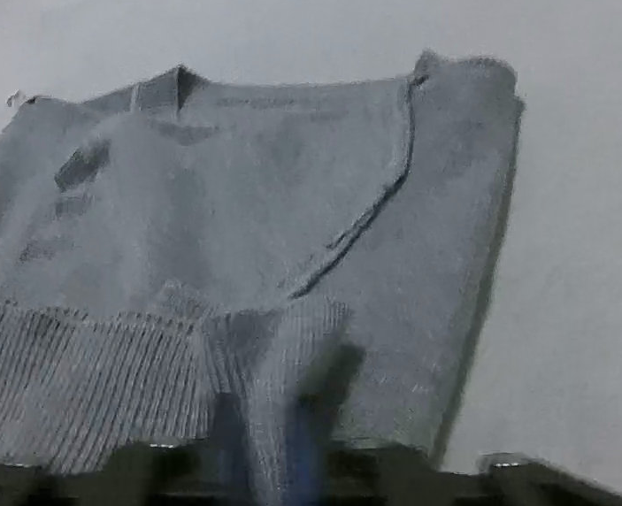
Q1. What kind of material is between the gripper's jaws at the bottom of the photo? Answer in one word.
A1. Fabric

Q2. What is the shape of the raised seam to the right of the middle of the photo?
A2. It is a curved line that slants down towards the left.

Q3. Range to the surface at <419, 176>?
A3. ~10.0 inches

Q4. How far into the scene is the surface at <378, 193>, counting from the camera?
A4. ~9.9 inches

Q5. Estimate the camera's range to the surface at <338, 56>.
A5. ~15.6 inches

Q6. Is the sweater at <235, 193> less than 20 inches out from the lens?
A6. yep

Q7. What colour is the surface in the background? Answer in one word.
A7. White

